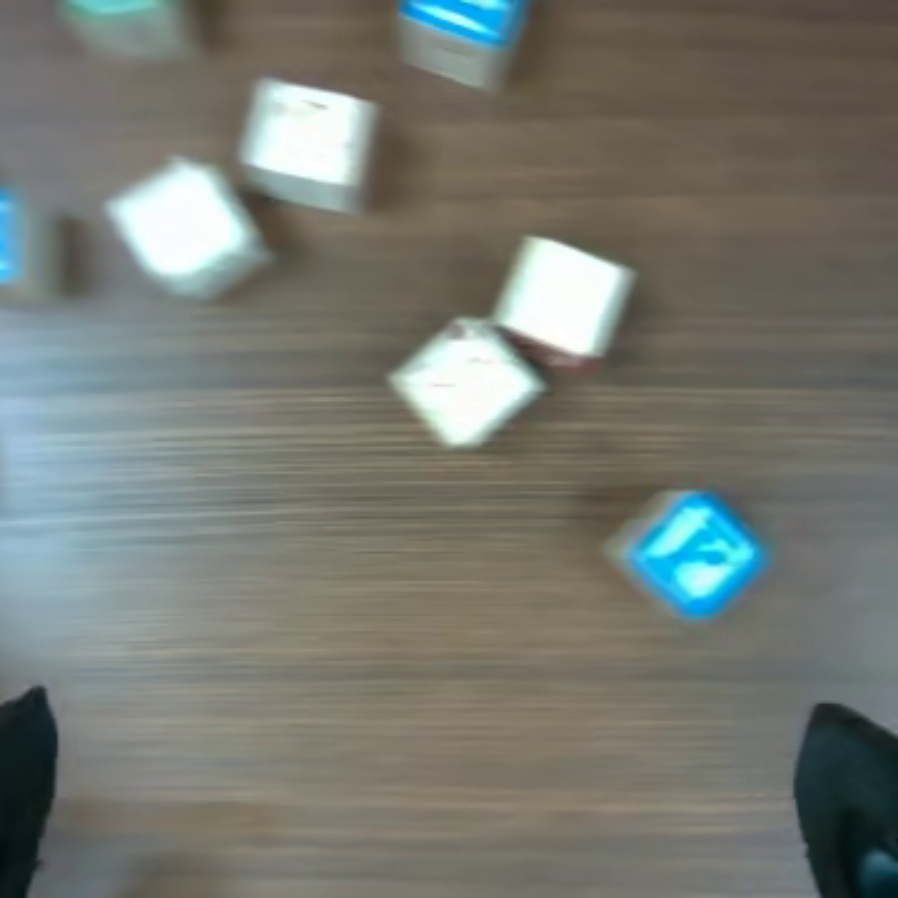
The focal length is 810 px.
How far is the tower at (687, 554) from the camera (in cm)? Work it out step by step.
Real span ≈ 3.5 cm
Edge pixels: (651, 592), (732, 510)
Span in pixels = √((732 − 651)² + (592 − 510)²) = 115 px
Depth = focal length × real span ÷ span in pixels = 810 × 3.5 ÷ 115 = 24.7 cm
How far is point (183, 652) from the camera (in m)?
0.28
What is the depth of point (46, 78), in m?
0.29
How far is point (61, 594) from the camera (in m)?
0.28
